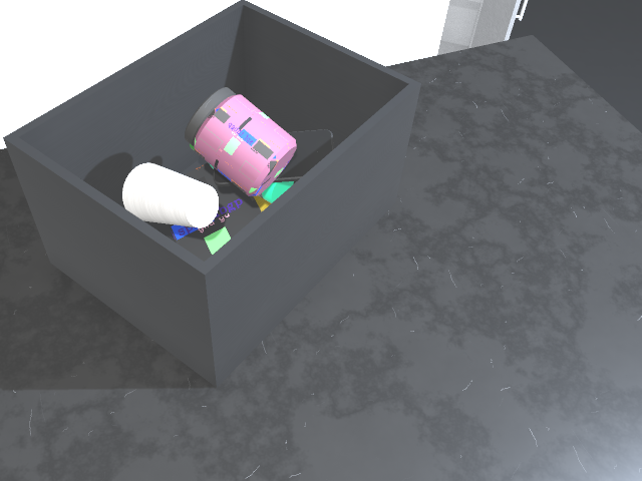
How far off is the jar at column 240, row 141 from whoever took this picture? Maybe 750 mm.
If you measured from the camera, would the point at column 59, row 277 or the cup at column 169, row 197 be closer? The cup at column 169, row 197 is the nearer one.
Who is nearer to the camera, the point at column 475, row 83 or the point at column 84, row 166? That's the point at column 84, row 166.
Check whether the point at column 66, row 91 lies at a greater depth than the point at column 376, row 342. Yes.
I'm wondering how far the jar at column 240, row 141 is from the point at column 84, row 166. Somewhere around 233 mm.
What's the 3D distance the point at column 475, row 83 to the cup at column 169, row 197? My estimate is 713 mm.
